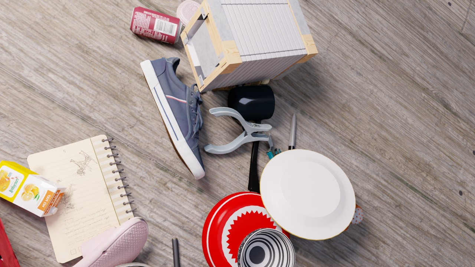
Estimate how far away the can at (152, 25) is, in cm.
81.6
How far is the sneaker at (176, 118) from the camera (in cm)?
77.0
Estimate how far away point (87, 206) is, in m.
0.68
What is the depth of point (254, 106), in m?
0.80
